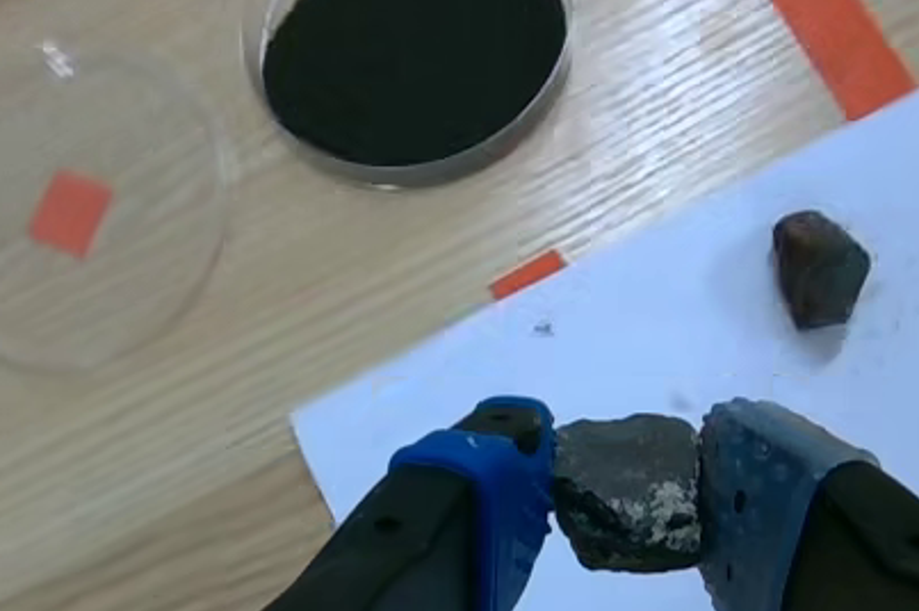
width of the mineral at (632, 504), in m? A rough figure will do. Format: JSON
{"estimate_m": 0.02}
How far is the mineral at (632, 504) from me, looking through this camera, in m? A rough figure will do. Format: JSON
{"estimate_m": 0.13}
